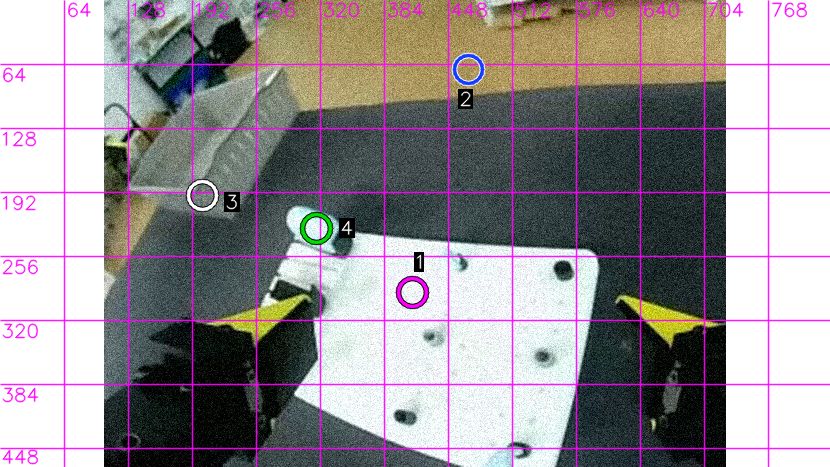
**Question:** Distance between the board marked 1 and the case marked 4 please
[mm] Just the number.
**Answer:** 97

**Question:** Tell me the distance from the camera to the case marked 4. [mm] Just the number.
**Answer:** 346

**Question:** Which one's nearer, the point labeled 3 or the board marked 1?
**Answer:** board marked 1

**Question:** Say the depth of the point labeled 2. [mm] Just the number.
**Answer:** 1781

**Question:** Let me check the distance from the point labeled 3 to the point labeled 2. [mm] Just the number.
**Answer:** 1568

